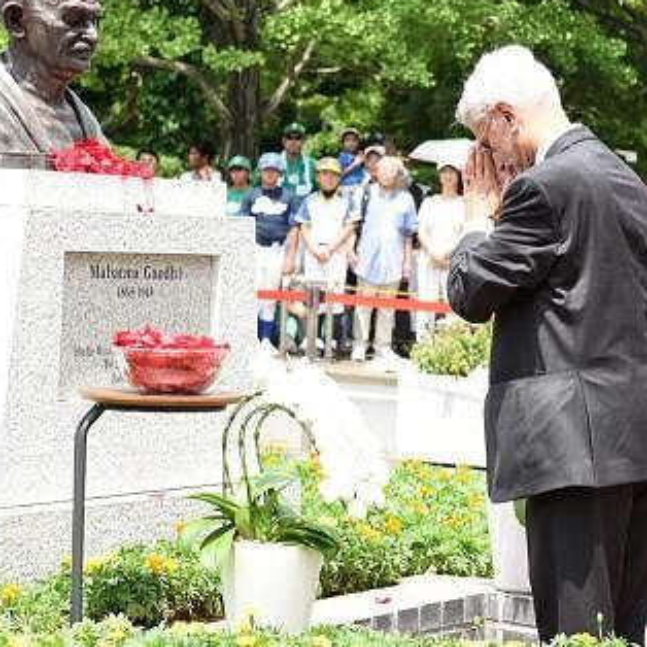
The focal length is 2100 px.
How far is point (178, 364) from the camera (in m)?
6.590
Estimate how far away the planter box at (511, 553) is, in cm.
803.9
